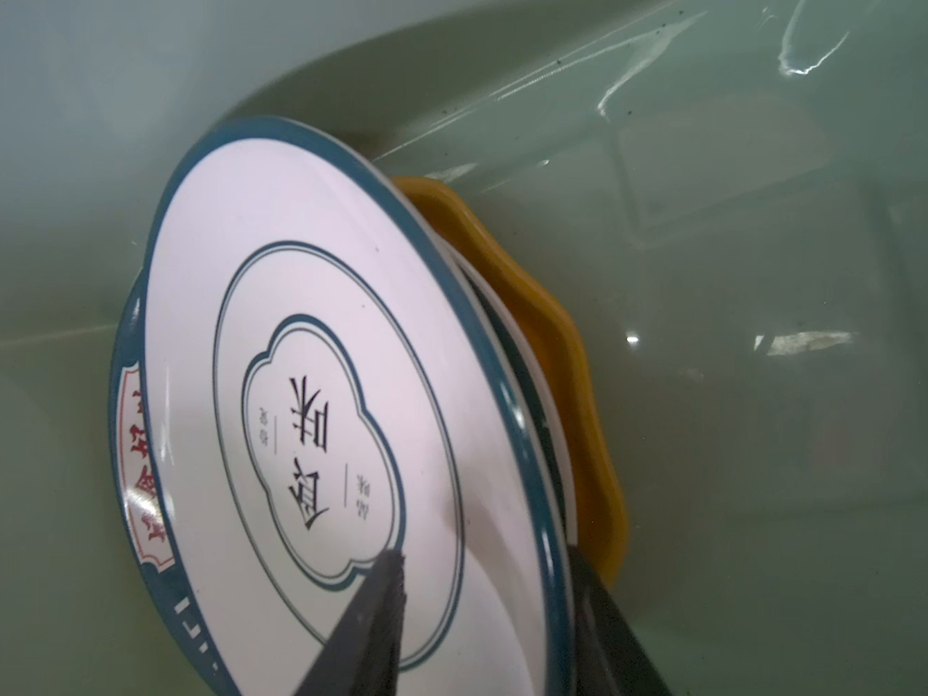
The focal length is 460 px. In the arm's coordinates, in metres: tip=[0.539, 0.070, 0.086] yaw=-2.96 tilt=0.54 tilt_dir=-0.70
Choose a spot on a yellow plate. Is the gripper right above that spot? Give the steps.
Yellow plate: at (578, 372)
Where the gripper would land: (473, 569)
Gap right in the image ≈ 0.015 m
Gap up in the image ≈ 0.033 m
Image right, in the arm's axes = (cos(yaw), sin(yaw)) = (cos(-2.96), sin(-2.96)) = (-0.984, -0.181)
Image up, in the arm's axes = (-sin(yaw), cos(yaw)) = (0.181, -0.984)
Move = gap right × image right + gap up × image up = 0.015 × (-0.984, -0.181) + 0.033 × (0.181, -0.984) = (-0.009, -0.035) m
Goal = tip + move = (0.539, 0.070) + (-0.009, -0.035) = (0.530, 0.035) m
Length of the move = √((-0.009)² + (-0.035)²) = 0.036 m
Lined up (within 0.02 m)? 0.036 ≥ 0.02, so no
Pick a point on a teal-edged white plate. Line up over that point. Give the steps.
Teal-edged white plate: at (308, 342)
Where the gripper would land: (473, 569)
Gap right in the image ≈ -0.056 m
Gap up in the image ≈ 0.040 m
Image right, in the arm's axes = (cos(yaw), sin(yaw)) = (cos(-2.96), sin(-2.96)) = (-0.984, -0.181)
Image up, in the arm's axes = (-sin(yaw), cos(yaw)) = (0.181, -0.984)
Move = gap right × image right + gap up × image up = -0.056 × (-0.984, -0.181) + 0.040 × (0.181, -0.984) = (0.062, -0.029) m
Goal = tip + move = (0.539, 0.070) + (0.062, -0.029) = (0.601, 0.041) m
Length of the move = √(0.062² + (-0.029)²) = 0.068 m
Lined up already (within 0.02 m)? 0.068 ≥ 0.02, so no
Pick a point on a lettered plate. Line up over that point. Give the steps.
Lettered plate: at (137, 486)
Where the gripper would land: (473, 569)
Gap right in the image ≈ -0.153 m
Gap up in the image ≈ -0.021 m (measured parallel to the ground, though from here the point appears above the landing spot)
Image right, in the arm's axes = (cos(yaw), sin(yaw)) = (cos(-2.96), sin(-2.96)) = (-0.984, -0.181)
Image up, in the arm's axes = (-sin(yaw), cos(yaw)) = (0.181, -0.984)
Move = gap right × image right + gap up × image up = -0.153 × (-0.984, -0.181) + (-0.021) × (0.181, -0.984) = (0.147, 0.048) m
Goal = tip + move = (0.539, 0.070) + (0.147, 0.048) = (0.686, 0.118) m
Length of the move = √(0.147² + 0.048²) = 0.155 m
Lined up already (within 0.02 m)? 0.155 ≥ 0.02, so no
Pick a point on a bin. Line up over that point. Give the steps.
Bin: at (19, 91)
Where the gripper would land: (473, 569)
Gap right in the image ≈ -0.095 m
Gap up in the image ≈ 0.093 m
Image right, in the arm's axes = (cos(yaw), sin(yaw)) = (cos(-2.96), sin(-2.96)) = (-0.984, -0.181)
Image up, in the arm's axes = (-sin(yaw), cos(yaw)) = (0.181, -0.984)
Move = gap right × image right + gap up × image up = -0.095 × (-0.984, -0.181) + 0.093 × (0.181, -0.984) = (0.110, -0.074) m
Goal = tip + move = (0.539, 0.070) + (0.110, -0.074) = (0.649, -0.004) m
Length of the move = √(0.110² + (-0.074)²) = 0.133 m
Lined up already (within 0.02 m)? 0.133 ≥ 0.02, so no
